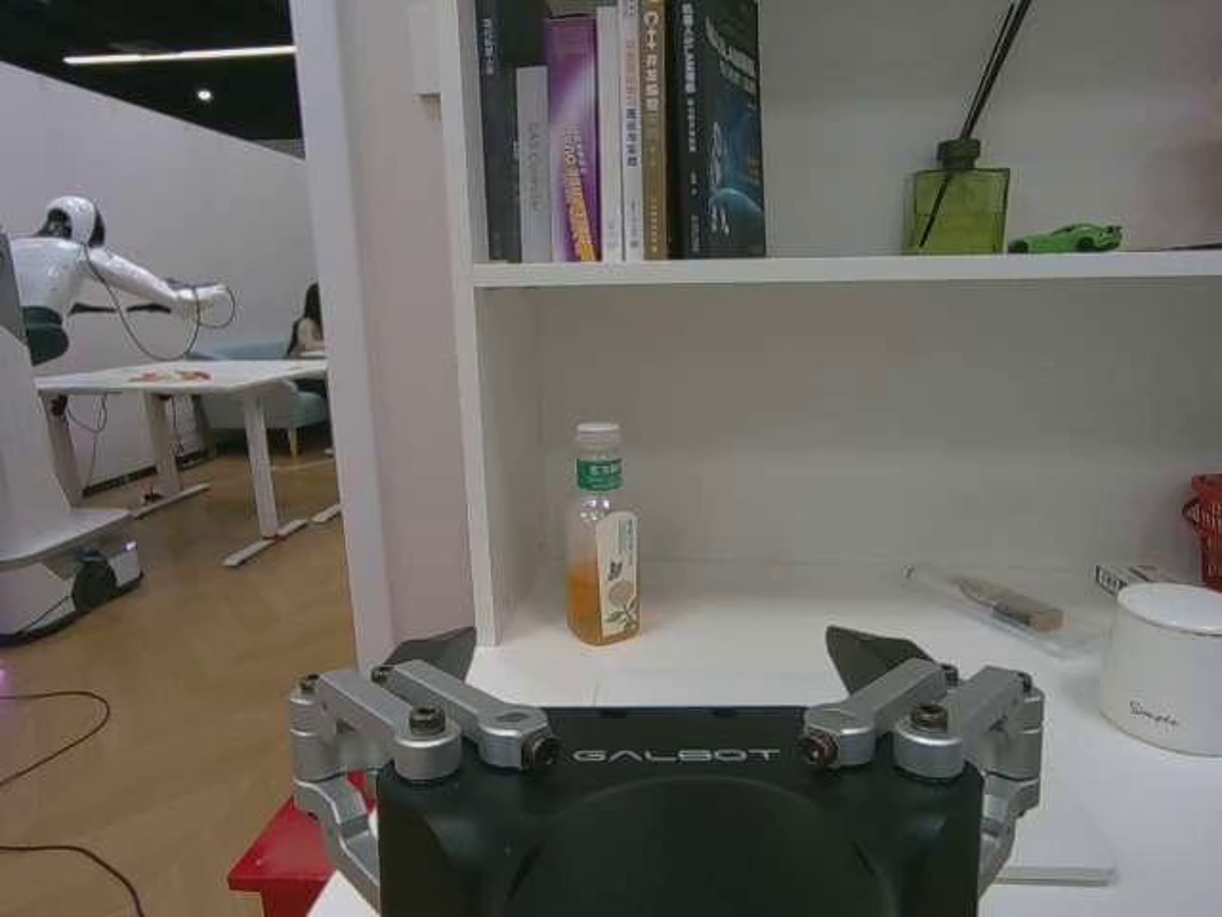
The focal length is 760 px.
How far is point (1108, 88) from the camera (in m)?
0.746
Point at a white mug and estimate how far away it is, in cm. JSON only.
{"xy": [1169, 667], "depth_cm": 52.0}
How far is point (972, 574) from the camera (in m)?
0.859
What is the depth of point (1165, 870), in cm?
42.4
